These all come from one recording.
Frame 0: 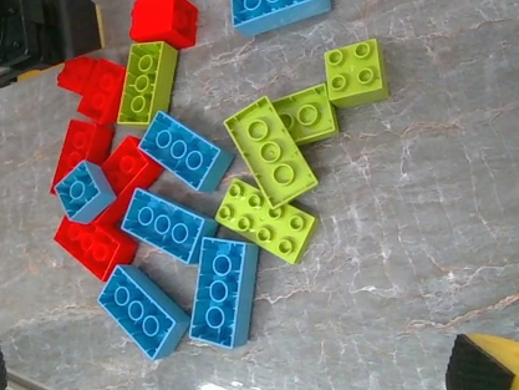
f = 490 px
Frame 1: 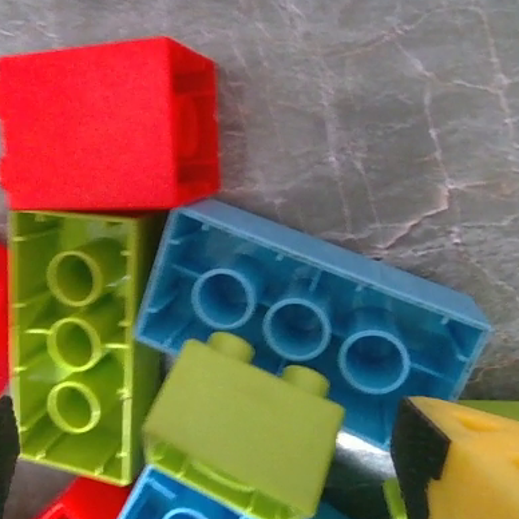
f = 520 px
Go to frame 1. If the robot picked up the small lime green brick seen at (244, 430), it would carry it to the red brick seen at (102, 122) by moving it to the left in the frame.
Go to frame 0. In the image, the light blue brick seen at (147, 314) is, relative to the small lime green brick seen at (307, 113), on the left.
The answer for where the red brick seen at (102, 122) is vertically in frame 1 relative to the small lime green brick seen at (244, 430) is up.
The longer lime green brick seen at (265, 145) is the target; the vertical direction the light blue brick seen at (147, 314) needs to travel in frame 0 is up.
